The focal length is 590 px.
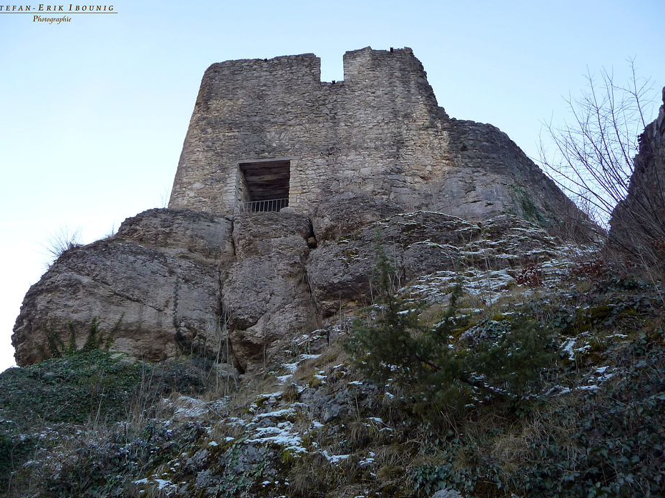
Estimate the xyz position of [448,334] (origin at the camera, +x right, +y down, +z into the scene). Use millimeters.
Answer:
(973, 718, 4939)

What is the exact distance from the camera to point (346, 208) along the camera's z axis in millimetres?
9686

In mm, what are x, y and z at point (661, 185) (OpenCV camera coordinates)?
(3604, -699, 6472)

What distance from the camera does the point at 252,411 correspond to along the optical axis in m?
5.66

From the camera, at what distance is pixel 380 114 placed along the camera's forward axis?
38.2 ft

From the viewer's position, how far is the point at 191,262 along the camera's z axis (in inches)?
366

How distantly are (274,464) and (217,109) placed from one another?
889 cm

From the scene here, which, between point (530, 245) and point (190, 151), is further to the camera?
point (190, 151)

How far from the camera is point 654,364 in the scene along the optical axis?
4.17m

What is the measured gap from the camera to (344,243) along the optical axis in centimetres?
888

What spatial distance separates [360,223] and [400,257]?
130 cm

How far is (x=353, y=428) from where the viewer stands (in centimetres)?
478

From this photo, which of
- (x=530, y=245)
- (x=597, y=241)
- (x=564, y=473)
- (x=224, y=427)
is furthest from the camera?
(x=530, y=245)

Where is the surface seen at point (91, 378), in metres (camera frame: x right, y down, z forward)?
(-2.96, 1.59, 7.24)

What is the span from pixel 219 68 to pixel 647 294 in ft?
33.0

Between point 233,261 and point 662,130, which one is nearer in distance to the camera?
point 662,130

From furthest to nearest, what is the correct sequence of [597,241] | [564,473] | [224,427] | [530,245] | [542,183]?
[542,183], [530,245], [597,241], [224,427], [564,473]

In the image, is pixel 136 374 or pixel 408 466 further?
pixel 136 374

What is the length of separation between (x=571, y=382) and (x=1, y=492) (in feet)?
16.8

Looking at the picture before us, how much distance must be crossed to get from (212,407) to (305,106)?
7480 mm

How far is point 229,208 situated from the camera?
10686mm

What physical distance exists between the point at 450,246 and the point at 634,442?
508 cm

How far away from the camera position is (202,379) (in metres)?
7.60
